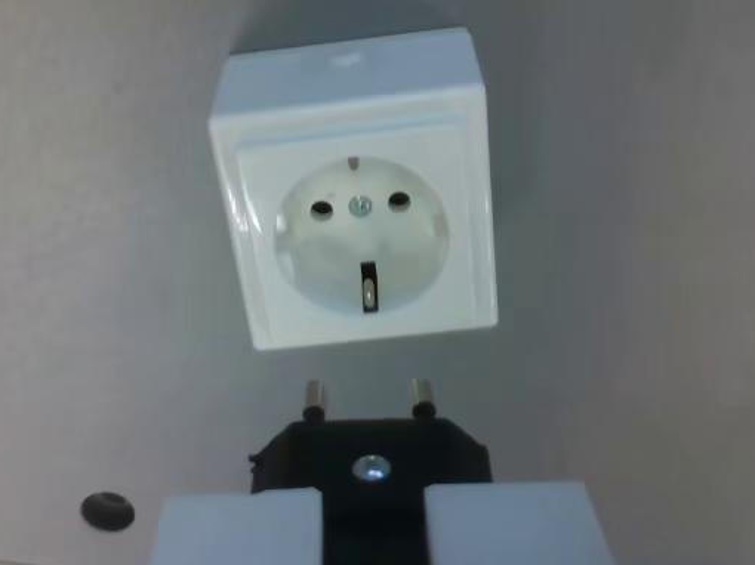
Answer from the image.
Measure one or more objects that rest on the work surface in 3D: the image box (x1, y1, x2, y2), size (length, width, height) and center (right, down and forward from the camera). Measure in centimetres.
- white power socket: [210, 28, 497, 349]; [6.1, 5.8, 5.2]; [-0.4, -2.5, 22.1] cm

